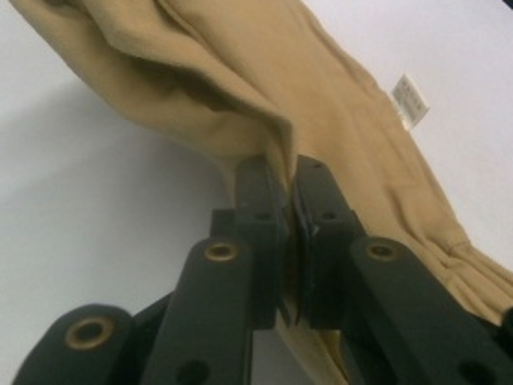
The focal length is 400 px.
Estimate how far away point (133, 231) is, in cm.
15.4
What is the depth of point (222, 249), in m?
0.074
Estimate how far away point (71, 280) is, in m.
0.137
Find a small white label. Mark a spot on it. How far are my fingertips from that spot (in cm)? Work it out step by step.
Where the fingertips would meet: pixel (274, 190), depth ≈ 11.4 cm
Small white label: pixel (412, 107), depth ≈ 25.8 cm
Ahead = object depth − fingertip depth = 25.8 − 11.4 = 14.4 cm
Right of the fingertips ≈ 10.2 cm
Down from the fingertips ≈ -4.4 cm
Total distance = √(ahead² + right² + down²) = √(14.4² + 10.2² + (-4.4)²) = 18.2 cm
